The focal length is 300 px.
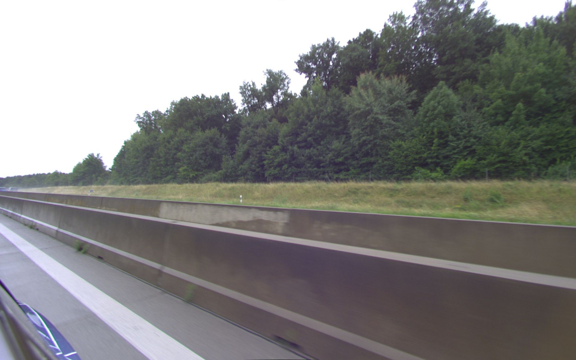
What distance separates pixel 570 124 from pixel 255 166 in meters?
41.7

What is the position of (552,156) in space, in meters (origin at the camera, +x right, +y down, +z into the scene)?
(25.79, -2.09, 28.72)

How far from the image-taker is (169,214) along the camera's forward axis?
10.1 meters

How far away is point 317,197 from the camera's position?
32280 mm

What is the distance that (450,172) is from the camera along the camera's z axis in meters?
34.1

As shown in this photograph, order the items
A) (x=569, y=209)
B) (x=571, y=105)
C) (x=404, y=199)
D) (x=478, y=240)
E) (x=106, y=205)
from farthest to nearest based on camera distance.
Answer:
(x=571, y=105)
(x=404, y=199)
(x=569, y=209)
(x=106, y=205)
(x=478, y=240)

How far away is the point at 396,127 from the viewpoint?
1575 inches

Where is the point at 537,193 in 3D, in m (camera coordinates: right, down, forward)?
(17.84, 0.98, 21.03)

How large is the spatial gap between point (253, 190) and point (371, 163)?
16140 mm

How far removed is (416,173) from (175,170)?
2202 inches

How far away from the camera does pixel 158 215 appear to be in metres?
10.6

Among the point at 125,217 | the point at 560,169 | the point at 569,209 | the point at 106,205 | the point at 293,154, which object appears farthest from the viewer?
the point at 293,154

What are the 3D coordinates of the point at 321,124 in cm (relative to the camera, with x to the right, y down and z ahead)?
(572, -808, 4539)

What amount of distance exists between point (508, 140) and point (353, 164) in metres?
16.6

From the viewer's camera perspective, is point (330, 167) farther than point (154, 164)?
No

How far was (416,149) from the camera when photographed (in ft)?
114

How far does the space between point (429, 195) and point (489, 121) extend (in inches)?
592

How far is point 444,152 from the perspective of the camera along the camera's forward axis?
1317 inches

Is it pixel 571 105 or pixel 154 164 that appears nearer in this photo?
pixel 571 105

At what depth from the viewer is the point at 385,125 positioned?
1550 inches

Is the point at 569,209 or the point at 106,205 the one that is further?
the point at 569,209

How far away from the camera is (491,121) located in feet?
107

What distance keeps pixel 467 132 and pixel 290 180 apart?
25.5 metres
